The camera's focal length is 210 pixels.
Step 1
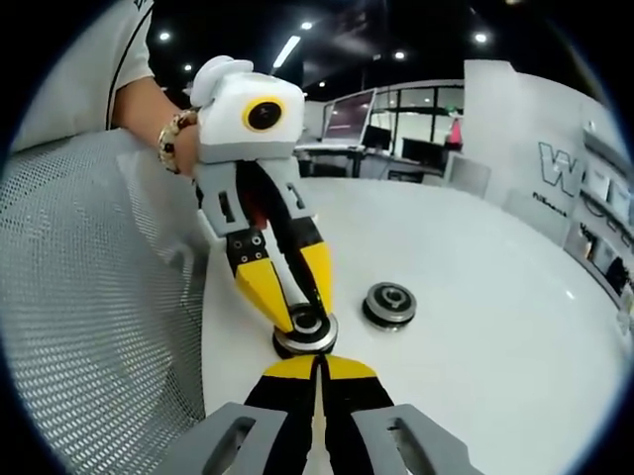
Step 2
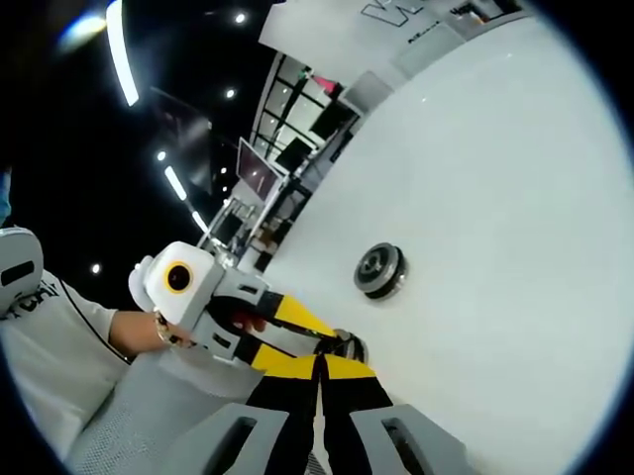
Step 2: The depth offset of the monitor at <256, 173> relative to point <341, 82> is -102.1 centimeters.
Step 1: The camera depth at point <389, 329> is 14.6 centimeters.
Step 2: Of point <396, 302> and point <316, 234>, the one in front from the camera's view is point <396, 302>.
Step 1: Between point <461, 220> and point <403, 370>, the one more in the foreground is point <403, 370>.
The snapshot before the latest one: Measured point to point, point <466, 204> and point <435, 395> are 75.0 centimeters apart.
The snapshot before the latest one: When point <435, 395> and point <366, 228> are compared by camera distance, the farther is point <366, 228>.
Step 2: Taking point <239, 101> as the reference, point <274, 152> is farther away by 162.9 centimeters.
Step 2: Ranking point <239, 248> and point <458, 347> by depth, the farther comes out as point <239, 248>.
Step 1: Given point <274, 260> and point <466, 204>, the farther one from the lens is point <466, 204>.
